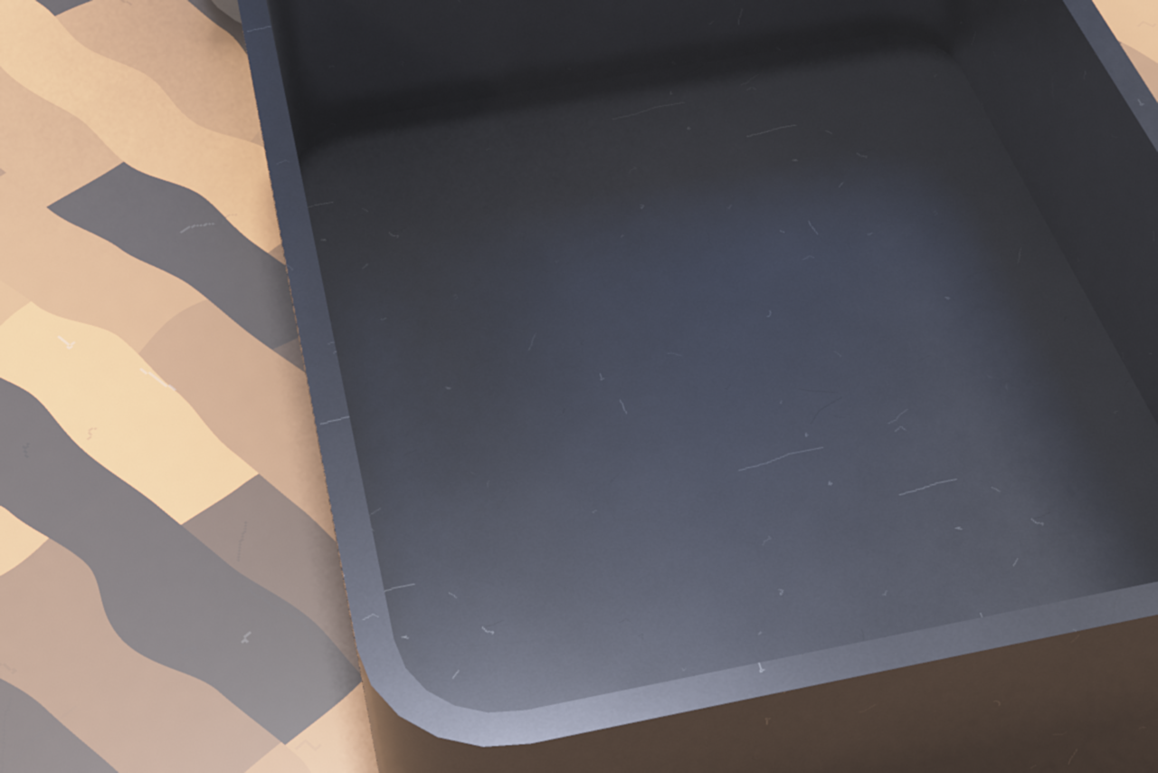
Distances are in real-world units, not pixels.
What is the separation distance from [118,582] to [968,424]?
0.749 feet

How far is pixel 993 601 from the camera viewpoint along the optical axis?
0.50m

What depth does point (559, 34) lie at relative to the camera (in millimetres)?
623

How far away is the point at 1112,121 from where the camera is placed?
535 mm

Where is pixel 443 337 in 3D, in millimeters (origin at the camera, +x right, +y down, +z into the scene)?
(-38, -14, 567)

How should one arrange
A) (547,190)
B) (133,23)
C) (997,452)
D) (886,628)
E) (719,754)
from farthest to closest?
(133,23) > (547,190) > (997,452) > (886,628) > (719,754)

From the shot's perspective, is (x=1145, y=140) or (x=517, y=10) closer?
(x=1145, y=140)

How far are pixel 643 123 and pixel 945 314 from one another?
0.387 feet

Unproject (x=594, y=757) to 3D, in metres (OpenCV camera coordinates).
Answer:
(0.003, 0.075, 0.409)

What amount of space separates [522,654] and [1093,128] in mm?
212

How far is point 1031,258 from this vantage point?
58.3cm

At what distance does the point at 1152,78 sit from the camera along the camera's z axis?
640 mm

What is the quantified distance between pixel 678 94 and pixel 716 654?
0.692 feet

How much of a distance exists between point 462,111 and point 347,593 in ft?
0.80

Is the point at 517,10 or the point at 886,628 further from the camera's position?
the point at 517,10

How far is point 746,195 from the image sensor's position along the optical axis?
603 millimetres

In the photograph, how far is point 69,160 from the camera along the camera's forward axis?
62.3 centimetres

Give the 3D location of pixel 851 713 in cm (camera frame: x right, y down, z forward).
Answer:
(5.7, 6.8, 41.9)

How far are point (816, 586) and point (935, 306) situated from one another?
10.6 cm

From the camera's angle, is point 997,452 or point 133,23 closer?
point 997,452

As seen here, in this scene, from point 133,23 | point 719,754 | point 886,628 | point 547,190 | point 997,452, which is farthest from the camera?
point 133,23

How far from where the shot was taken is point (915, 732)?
431 mm

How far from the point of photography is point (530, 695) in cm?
48.8
